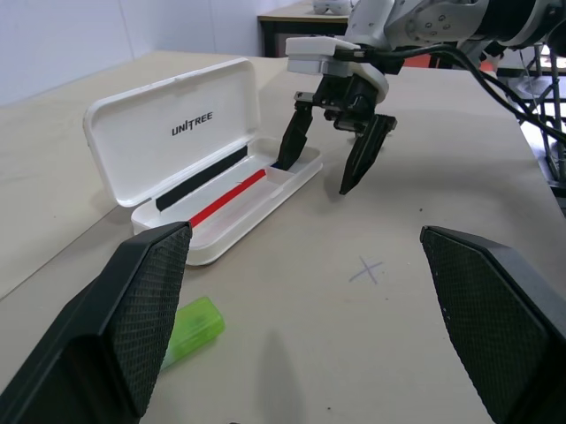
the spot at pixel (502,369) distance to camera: 6.7cm
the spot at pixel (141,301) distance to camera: 6.9cm
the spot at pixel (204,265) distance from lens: 26.6cm
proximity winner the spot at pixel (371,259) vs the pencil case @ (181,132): the spot at pixel (371,259)
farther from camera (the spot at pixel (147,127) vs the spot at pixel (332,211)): the spot at pixel (332,211)
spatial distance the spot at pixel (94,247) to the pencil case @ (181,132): 12.4cm
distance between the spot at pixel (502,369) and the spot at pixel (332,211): 26.1cm
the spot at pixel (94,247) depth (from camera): 29.0cm
